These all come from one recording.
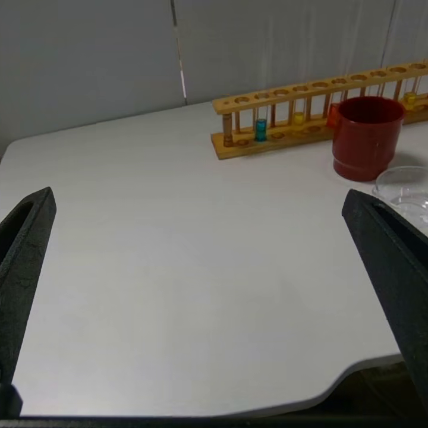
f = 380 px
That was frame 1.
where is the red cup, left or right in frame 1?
right
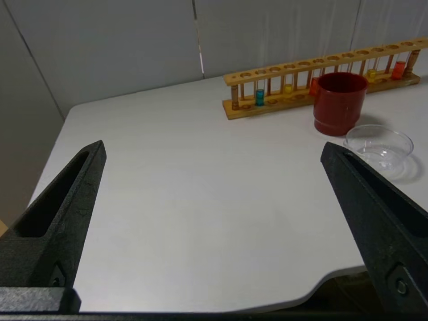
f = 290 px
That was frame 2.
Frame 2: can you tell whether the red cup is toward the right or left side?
right
